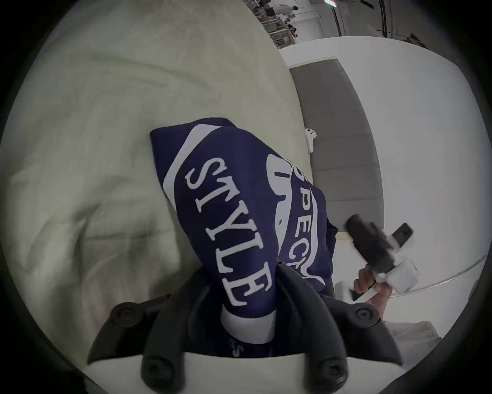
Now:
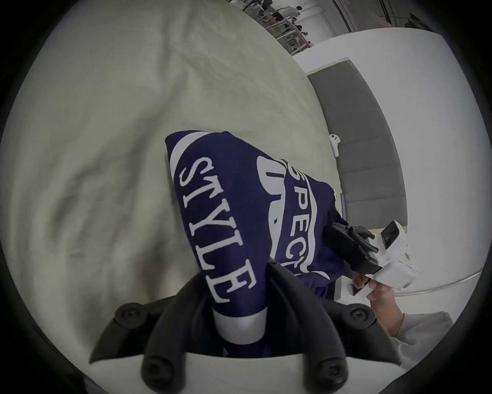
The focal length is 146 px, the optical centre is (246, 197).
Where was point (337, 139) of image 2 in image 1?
[313, 134]
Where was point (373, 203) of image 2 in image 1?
[347, 204]
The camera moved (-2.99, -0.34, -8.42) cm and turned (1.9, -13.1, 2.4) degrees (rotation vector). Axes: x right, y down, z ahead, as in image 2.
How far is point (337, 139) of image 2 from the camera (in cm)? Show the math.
In image 1: (313, 134)
Lens distortion: too large to triangulate
Depth ≈ 64.3 cm
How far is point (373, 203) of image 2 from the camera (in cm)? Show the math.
In image 1: (347, 204)
Lens distortion: too large to triangulate
Depth ≈ 56.4 cm
